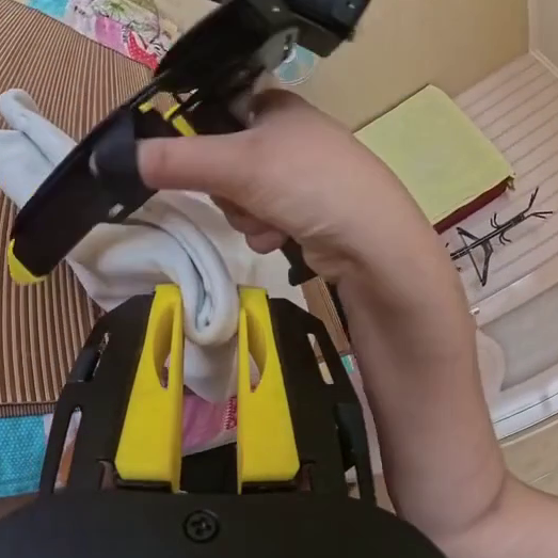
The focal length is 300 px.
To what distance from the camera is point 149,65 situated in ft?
2.695

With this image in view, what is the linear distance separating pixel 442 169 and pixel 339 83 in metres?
1.147

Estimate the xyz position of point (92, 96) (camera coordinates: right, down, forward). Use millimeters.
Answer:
(-391, -416, 507)

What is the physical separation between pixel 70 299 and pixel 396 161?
2897 millimetres

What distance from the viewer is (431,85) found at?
249.8cm

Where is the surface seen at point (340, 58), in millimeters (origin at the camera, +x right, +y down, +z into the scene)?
(566, -1725, 2021)

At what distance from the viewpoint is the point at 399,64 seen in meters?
2.210

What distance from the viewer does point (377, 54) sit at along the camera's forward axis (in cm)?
207.3

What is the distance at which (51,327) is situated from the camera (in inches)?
10.57

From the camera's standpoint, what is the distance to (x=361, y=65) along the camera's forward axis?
84.23 inches

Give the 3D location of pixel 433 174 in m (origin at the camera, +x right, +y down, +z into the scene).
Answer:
(1.413, -0.921, 2.474)

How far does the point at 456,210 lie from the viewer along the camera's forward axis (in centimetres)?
239.2

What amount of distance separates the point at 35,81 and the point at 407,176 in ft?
9.109

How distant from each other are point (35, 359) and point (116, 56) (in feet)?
3.047

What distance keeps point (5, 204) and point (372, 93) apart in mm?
2981

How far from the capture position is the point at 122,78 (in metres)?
0.641

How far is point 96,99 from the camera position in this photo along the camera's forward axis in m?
0.515
